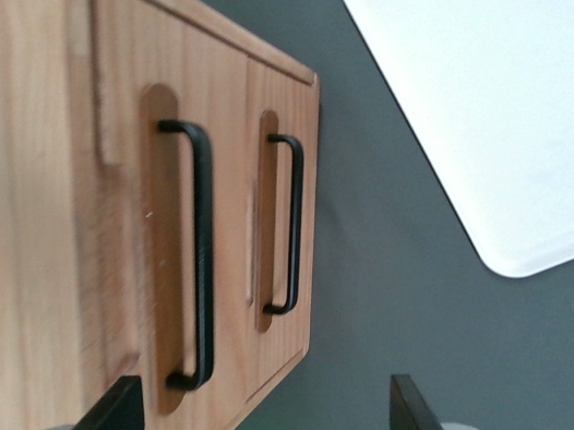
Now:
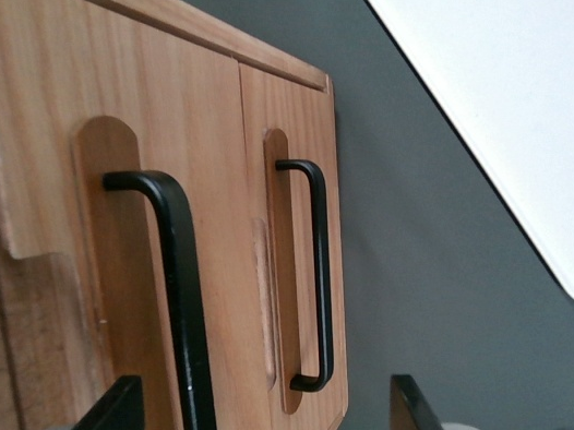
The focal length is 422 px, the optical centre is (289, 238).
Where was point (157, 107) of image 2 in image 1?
[192, 82]
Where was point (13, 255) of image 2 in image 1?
[105, 161]
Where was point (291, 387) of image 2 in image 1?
[264, 311]
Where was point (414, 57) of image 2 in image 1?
[385, 66]
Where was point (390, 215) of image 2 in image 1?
[355, 192]
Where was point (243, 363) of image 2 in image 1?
[230, 280]
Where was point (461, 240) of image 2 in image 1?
[408, 216]
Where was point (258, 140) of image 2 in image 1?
[256, 116]
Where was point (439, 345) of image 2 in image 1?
[384, 300]
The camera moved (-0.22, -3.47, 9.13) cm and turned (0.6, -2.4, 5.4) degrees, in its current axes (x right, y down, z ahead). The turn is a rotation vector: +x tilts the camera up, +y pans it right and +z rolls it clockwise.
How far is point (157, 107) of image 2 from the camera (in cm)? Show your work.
Match in image 1: (192, 82)
Lens distortion: small
Without the rotation = (192, 82) rotated by (-0.6, 2.4, -5.4) degrees = (197, 97)
Disparity in x = 197 - 157 = 40 px
Pixels from centre = 197 - 289 = -92 px
Depth = (focal length · move right - pixels from centre · move ahead) / disparity = (422 · (-0.22) - (-92) · 9.13) / 40 = (-92.84 - (-839.96)) / 40 = 747.12 / 40 = 18.7 cm
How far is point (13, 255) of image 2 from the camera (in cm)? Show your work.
Match in image 1: (105, 161)
Lens distortion: small
Without the rotation = (105, 161) rotated by (-0.6, 2.4, -5.4) degrees = (120, 183)
Disparity in x = 120 - 13 = 107 px
Pixels from centre = 120 - 289 = -169 px
Depth = (focal length · move right - pixels from centre · move ahead) / disparity = (422 · (-0.22) - (-169) · 9.13) / 107 = (-92.84 - (-1542.97)) / 107 = 1450.13 / 107 = 13.6 cm
